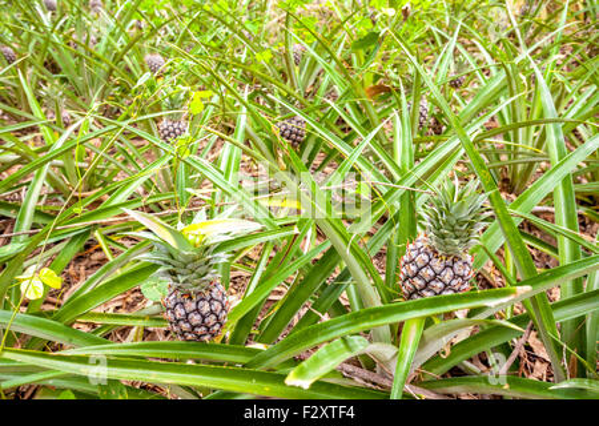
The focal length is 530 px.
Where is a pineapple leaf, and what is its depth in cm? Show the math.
Location: (163, 230)
Endpoints: (123, 209), (192, 249)
Span in the image = √((192 − 123)² + (249 − 209)²) = 80 px
True span ≈ 12.1 cm
Depth = focal length × true span ÷ span in the image = 530 × 12.1 ÷ 80 = 80.2 cm
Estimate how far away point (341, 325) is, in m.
0.824
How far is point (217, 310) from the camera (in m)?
0.897
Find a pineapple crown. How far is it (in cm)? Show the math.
Location: (189, 248)
Endpoints: (141, 257), (260, 226)
Span in the image = √((260 − 141)² + (257 − 226)²) = 123 px
True span ≈ 19.8 cm
Depth = focal length × true span ÷ span in the image = 530 × 19.8 ÷ 123 = 85.3 cm
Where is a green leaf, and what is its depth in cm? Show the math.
Location: (326, 360)
Endpoints: (285, 382), (364, 338)
Span in the image = √((364 − 285)² + (382 − 338)²) = 90 px
True span ≈ 12.7 cm
Depth = focal length × true span ÷ span in the image = 530 × 12.7 ÷ 90 = 74.8 cm
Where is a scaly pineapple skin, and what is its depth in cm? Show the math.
Location: (433, 270)
Endpoints: (399, 266), (471, 276)
Span in the image = √((471 − 399)² + (276 − 266)²) = 73 px
True span ≈ 12.7 cm
Depth = focal length × true span ÷ span in the image = 530 × 12.7 ÷ 73 = 92.2 cm
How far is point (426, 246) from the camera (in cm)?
93.0
